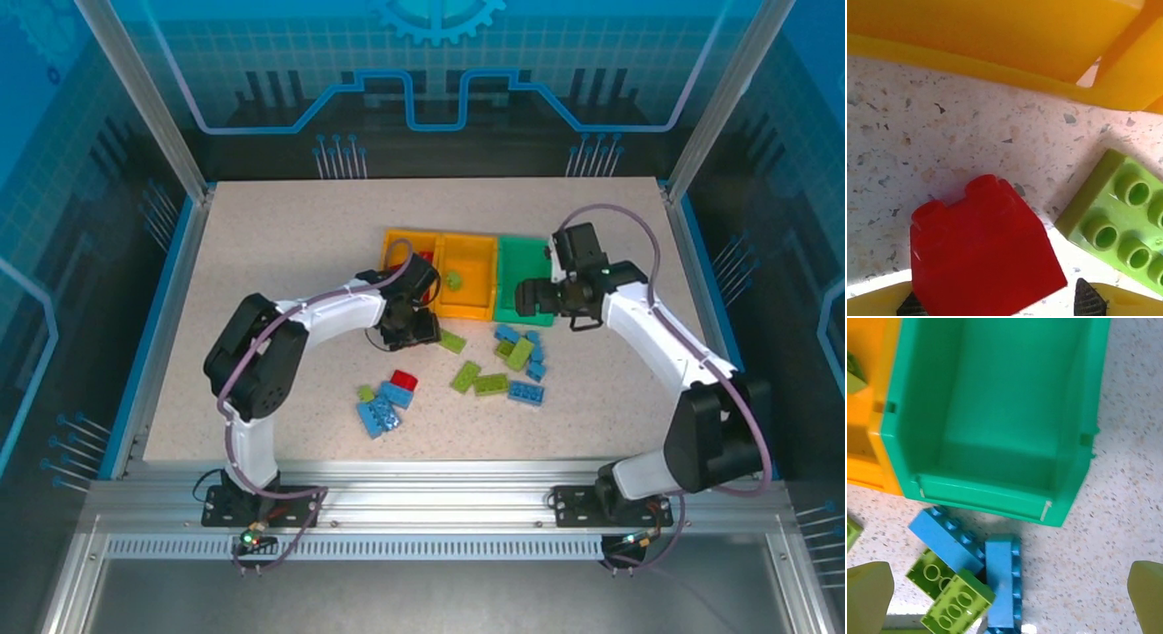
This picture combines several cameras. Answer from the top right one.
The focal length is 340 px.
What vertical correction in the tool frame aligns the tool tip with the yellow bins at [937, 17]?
7.1 cm up in the wrist view.
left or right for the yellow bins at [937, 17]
That's left.
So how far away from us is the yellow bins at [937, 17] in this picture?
It's about 5.1 cm away.
